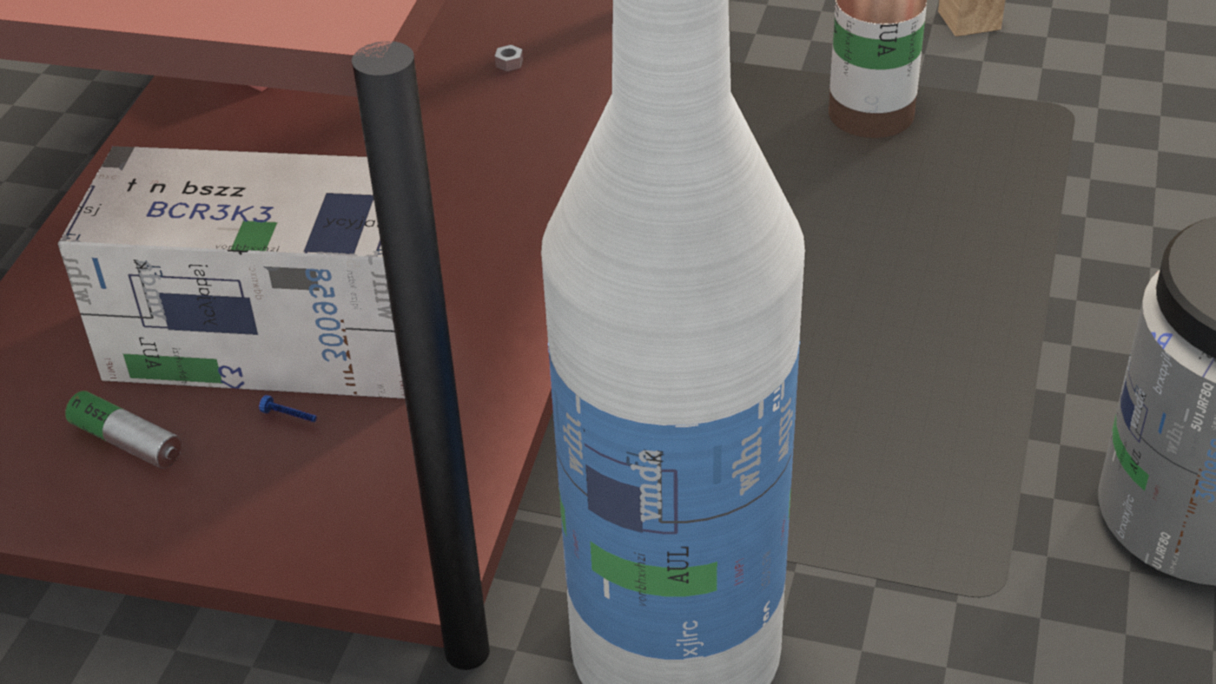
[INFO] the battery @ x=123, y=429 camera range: 67.2 centimeters
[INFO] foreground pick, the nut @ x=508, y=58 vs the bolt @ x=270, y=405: The bolt
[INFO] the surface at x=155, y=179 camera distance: 69.0 centimeters
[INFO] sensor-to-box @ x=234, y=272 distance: 66.2 centimeters
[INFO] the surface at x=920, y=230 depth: 78.9 centimeters
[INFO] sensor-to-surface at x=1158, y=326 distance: 58.2 centimeters
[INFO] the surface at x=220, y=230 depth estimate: 66.4 centimeters
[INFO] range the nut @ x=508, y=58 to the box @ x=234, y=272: 25.8 centimeters
